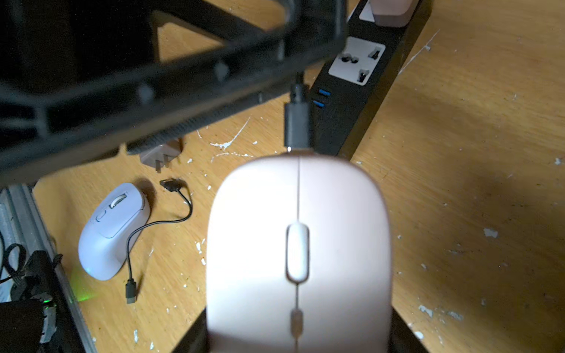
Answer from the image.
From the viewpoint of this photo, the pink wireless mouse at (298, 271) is 68mm away.
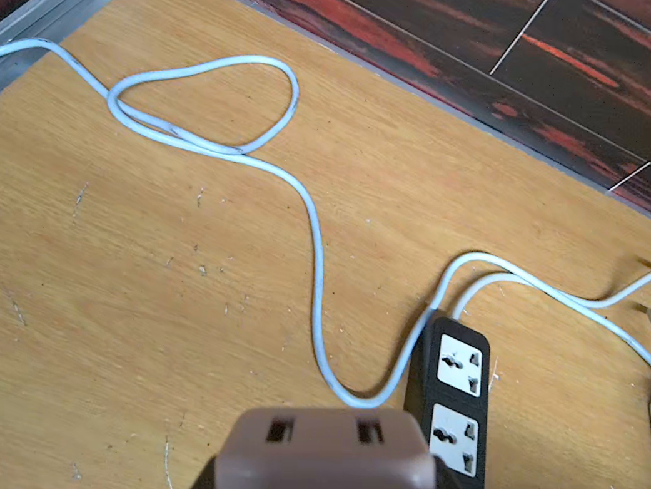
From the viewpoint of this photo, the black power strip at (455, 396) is 294mm away.
